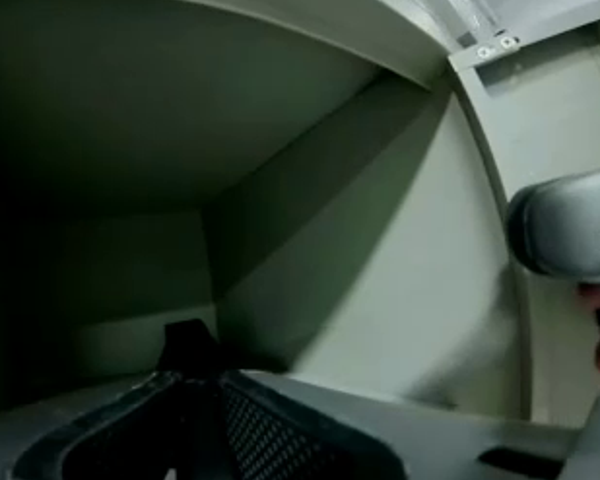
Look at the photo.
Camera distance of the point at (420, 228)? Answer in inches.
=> 8 inches
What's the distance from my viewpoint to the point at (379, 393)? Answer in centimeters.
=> 24 centimeters
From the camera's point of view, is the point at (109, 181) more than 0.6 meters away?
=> no
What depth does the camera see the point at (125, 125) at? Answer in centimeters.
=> 18 centimeters
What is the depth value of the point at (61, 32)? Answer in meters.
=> 0.09 meters
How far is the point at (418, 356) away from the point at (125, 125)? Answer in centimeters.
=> 27 centimeters
